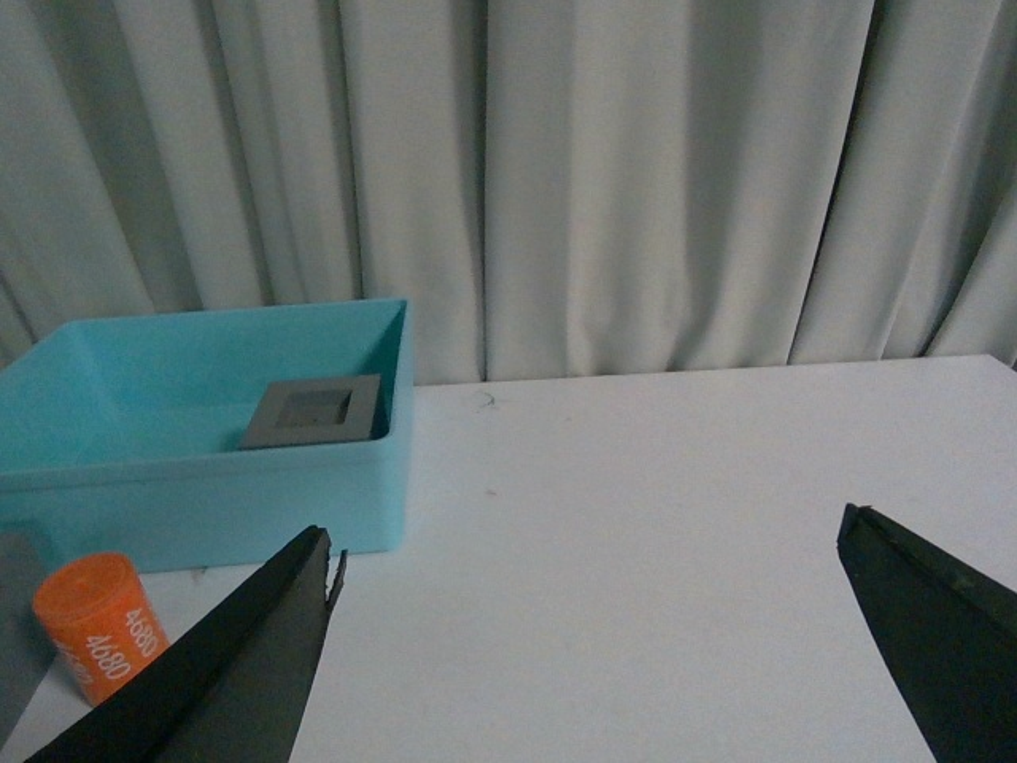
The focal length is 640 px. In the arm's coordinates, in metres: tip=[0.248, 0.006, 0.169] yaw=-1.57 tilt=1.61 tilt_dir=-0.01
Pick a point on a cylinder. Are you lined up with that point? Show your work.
Cylinder: pixel (100, 625)
Going straight down, the gripper lands: below the image
Error right in the image ≈ -0.227 m
Error up in the image ≈ 0.154 m
Image right, in the arm's axes = (cos(yaw), sin(yaw)) = (cos(-1.57), sin(-1.57)) = (0.001, -1.000)
Image up, in the arm's axes = (-sin(yaw), cos(yaw)) = (1.000, 0.001)
Move = error right × image right + error up × image up = -0.227 × (0.001, -1.000) + 0.154 × (1.000, 0.001) = (0.154, 0.227) m
Target = tip + move = (0.248, 0.006) + (0.154, 0.227) = (0.402, 0.233) m
Length of the move = √(0.154² + 0.227²) = 0.274 m
Lined up (within 0.02 m)? 0.274 ≥ 0.02, so no
